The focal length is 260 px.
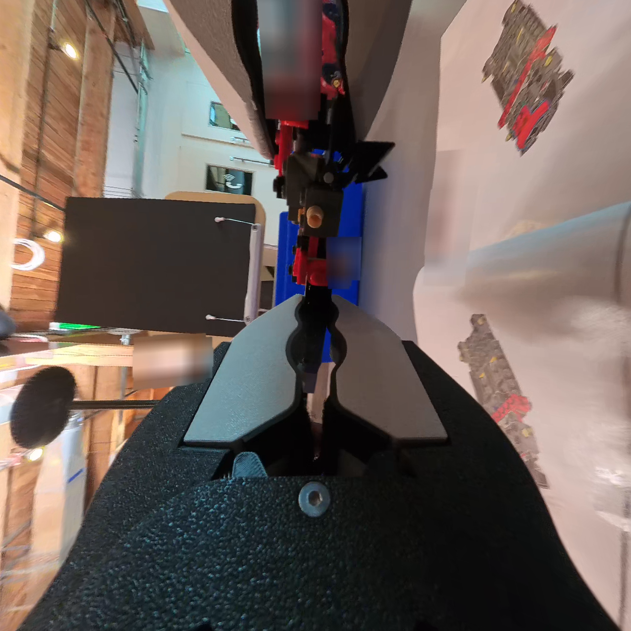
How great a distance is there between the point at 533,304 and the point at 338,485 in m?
0.12

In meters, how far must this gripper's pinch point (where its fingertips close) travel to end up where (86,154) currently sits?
5.24

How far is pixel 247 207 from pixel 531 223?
0.54m

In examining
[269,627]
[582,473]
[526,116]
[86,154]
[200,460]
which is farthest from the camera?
[86,154]

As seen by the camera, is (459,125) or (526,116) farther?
(459,125)

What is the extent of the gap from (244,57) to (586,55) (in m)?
0.14

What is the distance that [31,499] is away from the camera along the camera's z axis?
10.420 ft

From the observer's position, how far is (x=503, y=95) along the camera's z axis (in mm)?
152

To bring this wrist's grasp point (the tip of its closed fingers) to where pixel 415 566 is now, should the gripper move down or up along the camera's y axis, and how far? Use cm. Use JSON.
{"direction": "down", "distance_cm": 4.8}

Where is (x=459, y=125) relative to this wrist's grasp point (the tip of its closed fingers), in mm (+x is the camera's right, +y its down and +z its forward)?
(102, -125, 42)

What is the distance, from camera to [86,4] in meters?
3.50

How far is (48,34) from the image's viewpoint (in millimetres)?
3002

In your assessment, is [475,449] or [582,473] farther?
[582,473]

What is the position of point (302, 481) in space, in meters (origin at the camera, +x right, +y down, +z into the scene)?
(-0.003, 0.033, 0.052)

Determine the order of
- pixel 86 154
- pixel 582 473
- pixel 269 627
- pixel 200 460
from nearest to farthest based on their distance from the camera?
1. pixel 269 627
2. pixel 200 460
3. pixel 582 473
4. pixel 86 154

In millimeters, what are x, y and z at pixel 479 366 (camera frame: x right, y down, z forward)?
(94, 29, 151)

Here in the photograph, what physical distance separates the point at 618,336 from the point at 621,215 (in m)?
0.04

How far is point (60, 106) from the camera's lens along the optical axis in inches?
129.27

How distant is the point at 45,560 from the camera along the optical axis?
2.59 meters

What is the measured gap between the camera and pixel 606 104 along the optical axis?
4.08 inches

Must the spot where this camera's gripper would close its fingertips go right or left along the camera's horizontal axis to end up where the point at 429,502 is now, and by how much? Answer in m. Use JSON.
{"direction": "right", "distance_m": 0.021}

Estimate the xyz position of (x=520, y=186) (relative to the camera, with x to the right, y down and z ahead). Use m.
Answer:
(0.106, -0.067, 0.137)

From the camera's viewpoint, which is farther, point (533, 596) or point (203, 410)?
point (203, 410)

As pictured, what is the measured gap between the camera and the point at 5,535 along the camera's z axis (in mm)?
2857

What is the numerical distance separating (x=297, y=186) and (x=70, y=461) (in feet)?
12.86

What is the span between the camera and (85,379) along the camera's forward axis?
11.619ft

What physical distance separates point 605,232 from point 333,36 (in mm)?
114
